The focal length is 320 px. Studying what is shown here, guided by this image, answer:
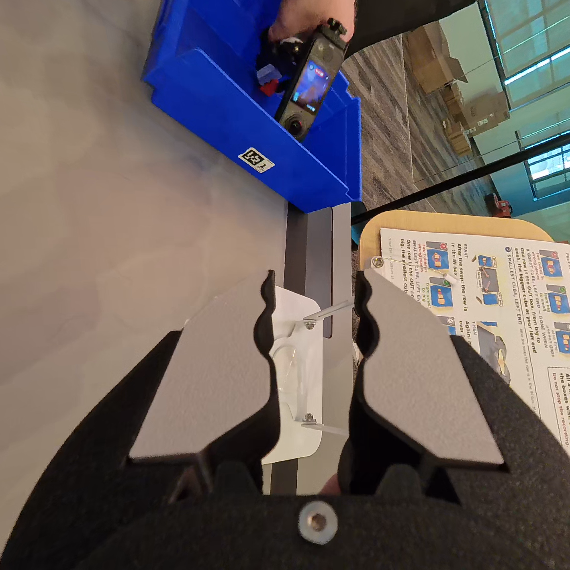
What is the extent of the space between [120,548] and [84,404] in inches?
10.81

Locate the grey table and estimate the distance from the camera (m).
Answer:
(55,247), 0.290 m

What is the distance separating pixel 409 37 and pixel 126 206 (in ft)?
16.78

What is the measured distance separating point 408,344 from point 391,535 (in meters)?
0.05

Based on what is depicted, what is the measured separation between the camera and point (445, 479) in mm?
56

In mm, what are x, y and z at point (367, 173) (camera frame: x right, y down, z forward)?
(655, -852, 2477)

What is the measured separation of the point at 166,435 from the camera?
0.07 meters

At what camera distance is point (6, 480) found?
0.24 meters

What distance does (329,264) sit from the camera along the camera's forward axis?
0.58m

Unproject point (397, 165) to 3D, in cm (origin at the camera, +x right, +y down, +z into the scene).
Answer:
(108.7, -112.5, 301.4)

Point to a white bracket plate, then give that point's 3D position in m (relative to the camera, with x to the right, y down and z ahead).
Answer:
[297,372], at (0.021, 0.123, 0.445)

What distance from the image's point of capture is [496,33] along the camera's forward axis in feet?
15.19

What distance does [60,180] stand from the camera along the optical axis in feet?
1.00

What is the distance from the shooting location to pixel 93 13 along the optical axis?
14.20 inches

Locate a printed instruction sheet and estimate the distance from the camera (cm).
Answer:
(555,352), 30.5 cm

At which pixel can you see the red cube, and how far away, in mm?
(270, 88), 517 mm

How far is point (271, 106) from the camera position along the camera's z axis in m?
0.54

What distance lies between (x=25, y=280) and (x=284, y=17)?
38.3 centimetres
